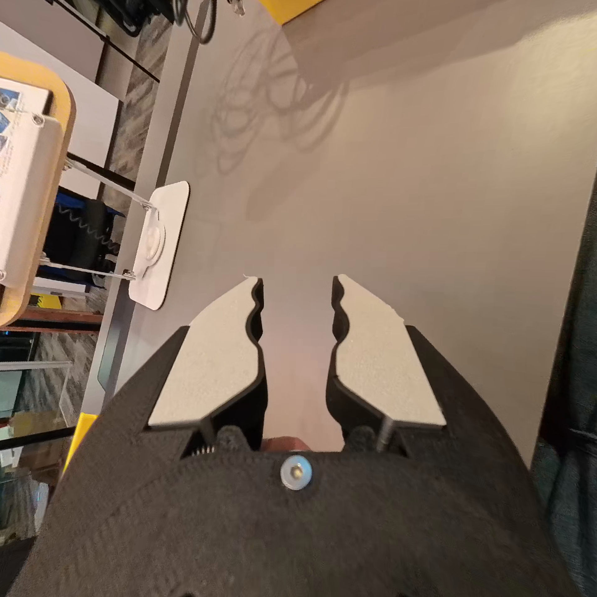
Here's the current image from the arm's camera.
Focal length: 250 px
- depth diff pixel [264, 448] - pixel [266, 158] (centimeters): -7.0
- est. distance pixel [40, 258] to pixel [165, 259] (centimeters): 15.0
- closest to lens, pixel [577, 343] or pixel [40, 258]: pixel [577, 343]
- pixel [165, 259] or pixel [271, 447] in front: pixel [271, 447]
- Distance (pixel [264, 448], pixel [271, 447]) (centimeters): 1.1
